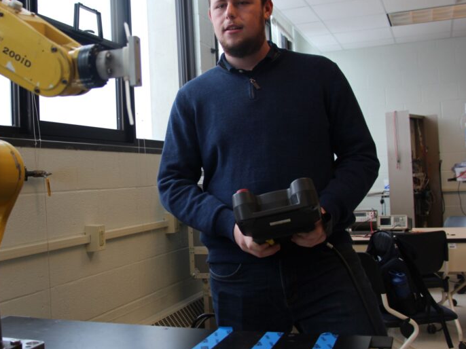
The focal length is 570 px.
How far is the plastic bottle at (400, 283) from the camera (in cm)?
307.4
